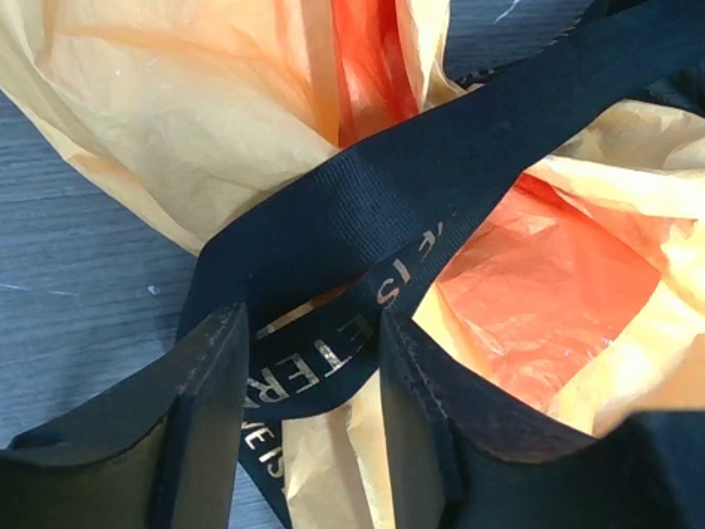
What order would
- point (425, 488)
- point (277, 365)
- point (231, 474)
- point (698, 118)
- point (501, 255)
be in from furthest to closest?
point (698, 118), point (501, 255), point (277, 365), point (231, 474), point (425, 488)

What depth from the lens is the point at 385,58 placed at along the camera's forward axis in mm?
162

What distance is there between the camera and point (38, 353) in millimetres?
207

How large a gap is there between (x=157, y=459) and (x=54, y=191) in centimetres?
15.2

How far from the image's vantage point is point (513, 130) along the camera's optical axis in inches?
6.13

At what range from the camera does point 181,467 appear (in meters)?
0.078

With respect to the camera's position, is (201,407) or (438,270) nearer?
(201,407)

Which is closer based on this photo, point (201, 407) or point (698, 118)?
point (201, 407)

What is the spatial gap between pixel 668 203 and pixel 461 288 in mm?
65

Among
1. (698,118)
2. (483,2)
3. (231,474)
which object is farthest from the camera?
(483,2)

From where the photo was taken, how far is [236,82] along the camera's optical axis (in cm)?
13.7

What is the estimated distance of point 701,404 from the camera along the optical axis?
0.671ft

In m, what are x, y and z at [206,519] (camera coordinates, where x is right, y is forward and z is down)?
(-0.022, 0.098, 0.039)

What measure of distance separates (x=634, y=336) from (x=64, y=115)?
181 mm

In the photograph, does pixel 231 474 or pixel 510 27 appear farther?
pixel 510 27

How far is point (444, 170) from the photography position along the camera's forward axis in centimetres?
14.5

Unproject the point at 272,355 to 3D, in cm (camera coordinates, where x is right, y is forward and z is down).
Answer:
(-1.9, 14.7, 2.1)

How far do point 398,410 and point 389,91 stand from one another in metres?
0.087

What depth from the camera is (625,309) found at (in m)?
0.183

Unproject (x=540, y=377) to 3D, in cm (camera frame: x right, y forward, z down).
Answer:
(4.8, 17.0, 2.9)

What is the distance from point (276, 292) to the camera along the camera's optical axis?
0.475 ft

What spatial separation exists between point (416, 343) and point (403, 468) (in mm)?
22

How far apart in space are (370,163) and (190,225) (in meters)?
0.045
